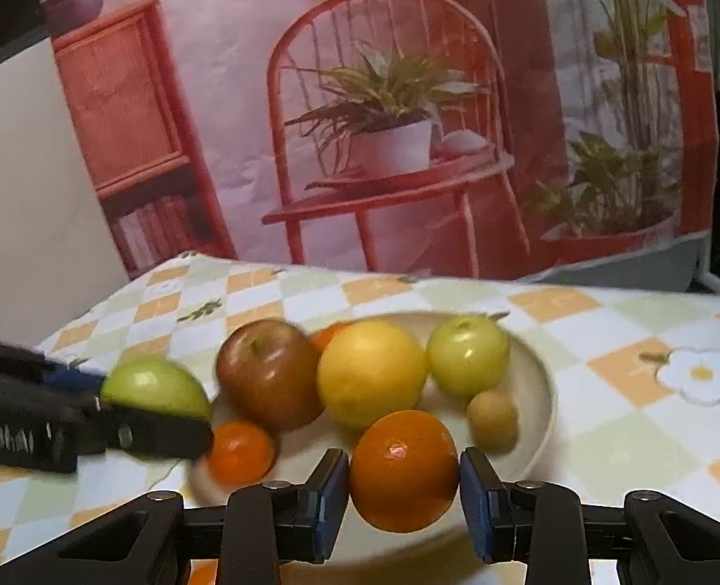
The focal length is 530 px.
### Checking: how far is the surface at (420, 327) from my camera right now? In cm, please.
33.7 cm

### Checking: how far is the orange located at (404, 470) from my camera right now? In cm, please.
13.3 cm

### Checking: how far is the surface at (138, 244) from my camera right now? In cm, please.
89.1 cm

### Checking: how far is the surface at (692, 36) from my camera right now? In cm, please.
84.4 cm

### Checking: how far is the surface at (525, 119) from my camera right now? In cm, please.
90.5 cm

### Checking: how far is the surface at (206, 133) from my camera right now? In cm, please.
84.0 cm

